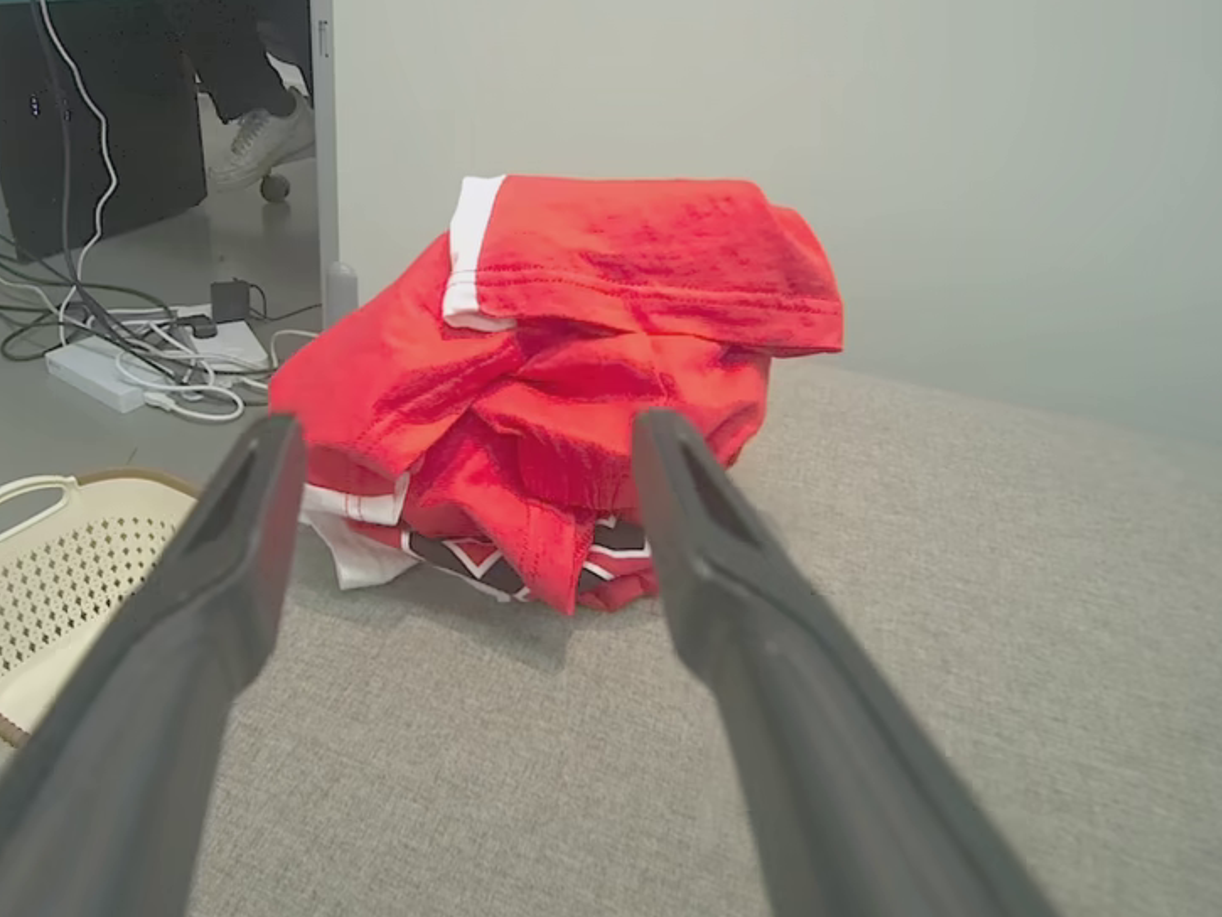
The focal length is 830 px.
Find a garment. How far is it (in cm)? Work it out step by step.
Pixel: (570, 371)
Edge pixels: (389, 584), (696, 180)
Size in the image = √((696 - 389)² + (584 - 180)²) = 507 px
Real size ≈ 18.7 cm
Depth = focal length · real size / size in the image = 830 · 18.7 / 507 = 30.6 cm
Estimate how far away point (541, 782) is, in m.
0.245
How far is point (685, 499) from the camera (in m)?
0.088
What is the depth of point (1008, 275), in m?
0.704
